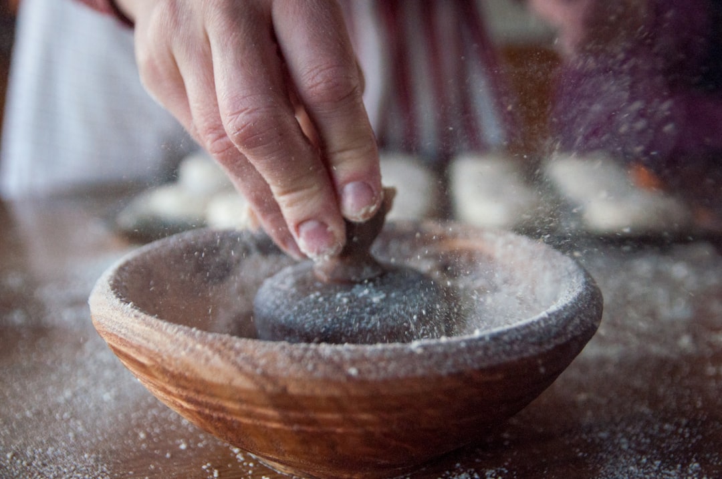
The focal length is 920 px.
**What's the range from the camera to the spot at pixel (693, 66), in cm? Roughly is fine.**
The spot at pixel (693, 66) sits about 63 cm away.

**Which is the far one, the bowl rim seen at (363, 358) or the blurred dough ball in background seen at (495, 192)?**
the blurred dough ball in background

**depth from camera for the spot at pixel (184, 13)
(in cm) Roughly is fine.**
Around 32 cm.

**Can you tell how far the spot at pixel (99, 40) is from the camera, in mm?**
887 mm.

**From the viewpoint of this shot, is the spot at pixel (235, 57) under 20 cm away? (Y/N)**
N.

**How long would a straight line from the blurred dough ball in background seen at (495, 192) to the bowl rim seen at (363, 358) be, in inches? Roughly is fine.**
Around 16 in.

